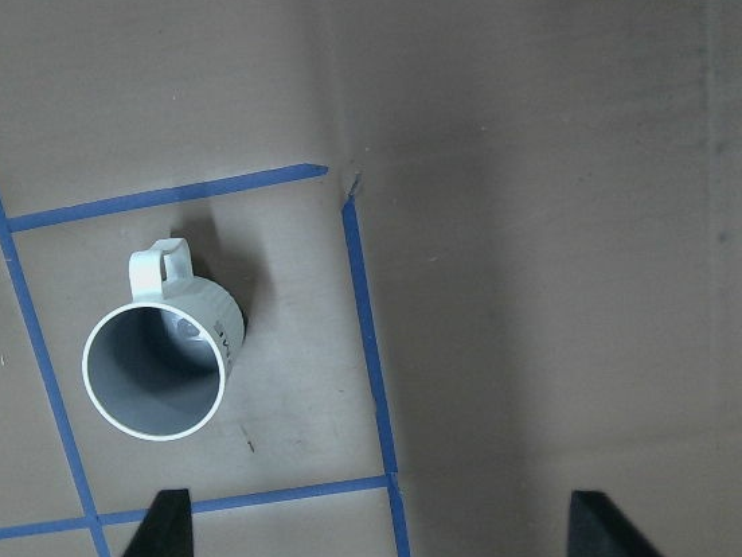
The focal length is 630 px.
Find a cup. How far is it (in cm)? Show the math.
Location: (157, 358)
Edges: (122, 430), (202, 278)
Span in the image = √((202 - 122)² + (430 - 278)²) = 172 px
Actual span ≈ 11.3 cm
Distance = focal length · actual span / span in the image = 630 · 11.3 / 172 = 41.4 cm
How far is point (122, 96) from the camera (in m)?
0.408
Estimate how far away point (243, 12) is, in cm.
39.2
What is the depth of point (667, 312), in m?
0.437
